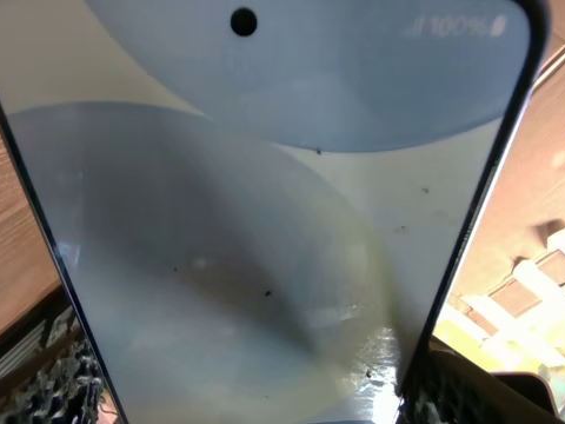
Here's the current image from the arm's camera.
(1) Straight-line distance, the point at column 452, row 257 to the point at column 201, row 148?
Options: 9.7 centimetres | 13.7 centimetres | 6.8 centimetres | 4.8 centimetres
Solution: 4.8 centimetres
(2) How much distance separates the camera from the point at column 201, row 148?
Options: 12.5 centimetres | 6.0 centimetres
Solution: 6.0 centimetres
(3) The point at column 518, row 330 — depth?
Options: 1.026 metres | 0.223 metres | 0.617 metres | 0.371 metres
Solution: 1.026 metres
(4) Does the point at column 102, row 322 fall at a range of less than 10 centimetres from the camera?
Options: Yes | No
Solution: Yes
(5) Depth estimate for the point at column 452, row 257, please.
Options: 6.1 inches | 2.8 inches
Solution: 2.8 inches
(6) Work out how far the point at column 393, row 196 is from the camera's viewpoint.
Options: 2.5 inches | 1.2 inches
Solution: 2.5 inches
